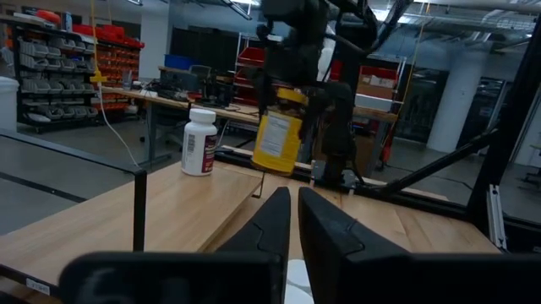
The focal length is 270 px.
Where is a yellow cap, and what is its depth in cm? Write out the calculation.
Position in the image: (288, 94)
Opposite edges: (277, 91), (306, 99)
Span in pixels = √((306 − 277)² + (99 − 91)²) = 30 px
Real span ≈ 4.6 cm
Distance = focal length × real span / span in pixels = 270 × 4.6 / 30 = 41.4 cm
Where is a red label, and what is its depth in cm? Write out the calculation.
Position in the image: (211, 138)
Opposite edges: (206, 173), (211, 135)
Span in pixels = √((211 − 206)² + (173 − 135)²) = 38 px
Real span ≈ 8.0 cm
Distance = focal length × real span / span in pixels = 270 × 8.0 / 38 = 56.8 cm
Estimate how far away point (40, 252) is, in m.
0.285
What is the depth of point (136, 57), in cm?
439.7
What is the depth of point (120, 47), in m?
4.095
